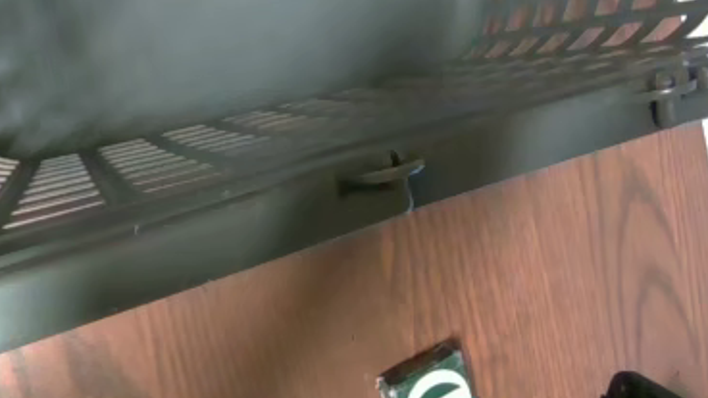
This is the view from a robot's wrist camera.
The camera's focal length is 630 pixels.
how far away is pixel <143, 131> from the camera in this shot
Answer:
Around 36 centimeters
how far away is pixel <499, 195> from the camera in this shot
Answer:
Around 53 centimeters
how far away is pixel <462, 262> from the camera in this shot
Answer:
Around 52 centimeters
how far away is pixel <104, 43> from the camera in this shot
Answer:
Around 35 centimeters
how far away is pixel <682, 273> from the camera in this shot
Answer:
Around 63 centimeters
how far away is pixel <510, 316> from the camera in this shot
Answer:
Around 54 centimeters
